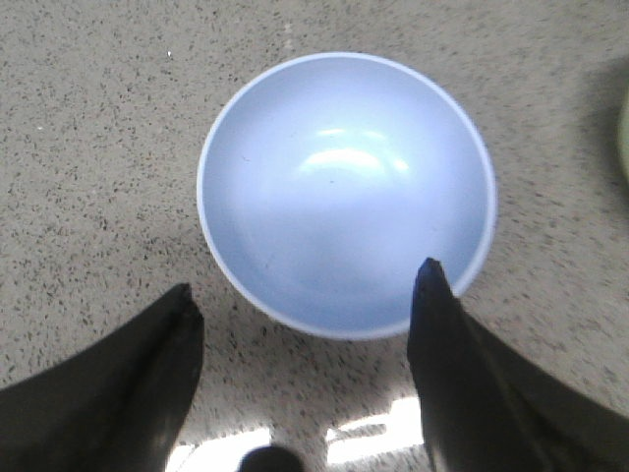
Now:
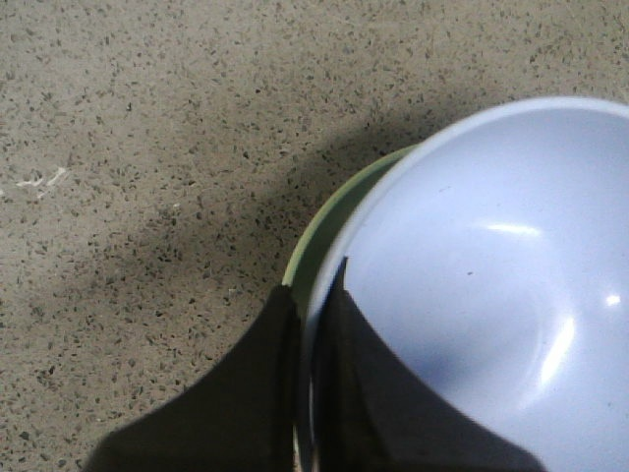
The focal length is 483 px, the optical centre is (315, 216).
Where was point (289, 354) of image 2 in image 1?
on the gripper
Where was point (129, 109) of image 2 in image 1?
out of view
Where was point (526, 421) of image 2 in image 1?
out of view
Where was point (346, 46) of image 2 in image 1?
out of view
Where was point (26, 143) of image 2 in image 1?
out of view
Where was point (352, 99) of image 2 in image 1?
out of view
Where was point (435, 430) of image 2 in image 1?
on the gripper
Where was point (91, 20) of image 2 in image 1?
out of view
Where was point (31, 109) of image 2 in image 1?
out of view
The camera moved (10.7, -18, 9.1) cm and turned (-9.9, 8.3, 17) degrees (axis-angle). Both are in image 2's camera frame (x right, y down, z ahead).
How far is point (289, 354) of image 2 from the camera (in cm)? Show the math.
Match in image 1: it moves with the camera, so can't triangulate
Estimated depth ≈ 9.6 cm
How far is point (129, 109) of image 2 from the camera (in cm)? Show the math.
Match in image 1: out of view, so can't triangulate
Estimated depth ≈ 20.4 cm
